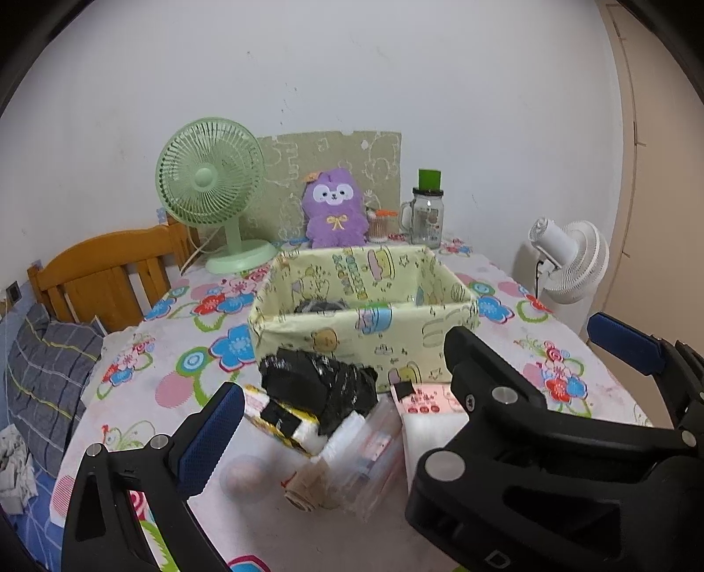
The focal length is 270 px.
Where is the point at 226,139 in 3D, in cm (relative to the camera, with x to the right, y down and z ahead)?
(-22.2, -29.1, 36.4)

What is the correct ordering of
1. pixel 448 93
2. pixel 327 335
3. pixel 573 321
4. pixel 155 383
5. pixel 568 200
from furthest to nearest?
pixel 573 321
pixel 568 200
pixel 448 93
pixel 155 383
pixel 327 335

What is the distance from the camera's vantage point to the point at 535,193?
70.3 centimetres

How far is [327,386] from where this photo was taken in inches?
7.27

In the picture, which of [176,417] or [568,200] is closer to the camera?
[176,417]

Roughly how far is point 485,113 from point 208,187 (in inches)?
29.08

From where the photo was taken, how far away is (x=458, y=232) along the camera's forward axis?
0.75 m

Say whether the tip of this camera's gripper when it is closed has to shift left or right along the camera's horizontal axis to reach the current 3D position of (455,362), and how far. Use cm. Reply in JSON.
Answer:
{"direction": "right", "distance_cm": 3.8}

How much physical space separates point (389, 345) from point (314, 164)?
559mm

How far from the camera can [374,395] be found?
8.52 inches

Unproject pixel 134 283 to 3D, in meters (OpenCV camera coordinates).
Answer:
(-0.705, -0.076, 0.652)

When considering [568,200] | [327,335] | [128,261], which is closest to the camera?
[327,335]

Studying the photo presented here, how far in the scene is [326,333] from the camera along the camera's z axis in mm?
204

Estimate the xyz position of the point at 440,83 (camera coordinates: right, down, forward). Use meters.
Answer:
(0.229, -0.597, 0.511)

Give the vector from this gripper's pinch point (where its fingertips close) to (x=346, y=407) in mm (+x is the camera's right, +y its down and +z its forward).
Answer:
(-6, 41, 65)

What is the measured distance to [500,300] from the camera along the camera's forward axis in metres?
0.41

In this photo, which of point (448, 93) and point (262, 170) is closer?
point (262, 170)

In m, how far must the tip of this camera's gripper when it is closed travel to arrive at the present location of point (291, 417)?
0.08

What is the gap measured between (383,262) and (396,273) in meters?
0.02

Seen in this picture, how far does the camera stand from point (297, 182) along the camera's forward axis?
621 millimetres

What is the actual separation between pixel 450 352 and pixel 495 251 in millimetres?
844

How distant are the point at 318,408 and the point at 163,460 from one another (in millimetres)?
131

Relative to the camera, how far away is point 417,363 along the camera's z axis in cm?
23.4

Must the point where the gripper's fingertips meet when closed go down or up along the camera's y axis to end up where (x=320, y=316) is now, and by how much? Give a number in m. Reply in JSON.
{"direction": "up", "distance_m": 0.028}

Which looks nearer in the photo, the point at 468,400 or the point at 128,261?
the point at 468,400

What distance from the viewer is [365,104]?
0.54 metres

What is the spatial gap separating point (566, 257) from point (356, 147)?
67.4 cm
